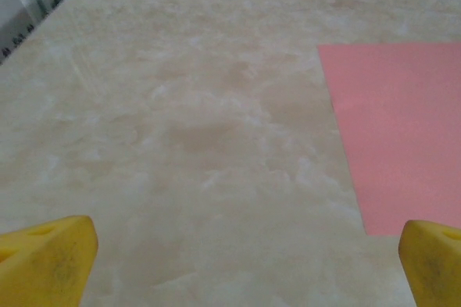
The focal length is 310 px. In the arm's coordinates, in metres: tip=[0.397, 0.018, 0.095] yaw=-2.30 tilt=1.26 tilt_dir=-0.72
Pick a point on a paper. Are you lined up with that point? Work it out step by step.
Paper: pixel (417, 105)
Going straight down, the gripper lands: below the image
Error right in the image ~ 0.135 m
Error up in the image ~ 0.142 m
Image right, in the arm's axes = (cos(yaw), sin(yaw)) = (cos(-2.30), sin(-2.30)) = (-0.666, -0.746)
Image up, in the arm's axes = (-sin(yaw), cos(yaw)) = (0.746, -0.666)
Move = error right * image right + error up * image up = 0.135 * (-0.666, -0.746) + 0.142 * (0.746, -0.666) = (0.016, -0.195) m
Goal = tip + move = (0.397, 0.018) + (0.016, -0.195) = (0.413, -0.177) m
Length of the move = sqrt(0.016**2 + (-0.195)**2) = 0.196 m
Lined up (within 0.02 m)? 0.196 >= 0.02, so no
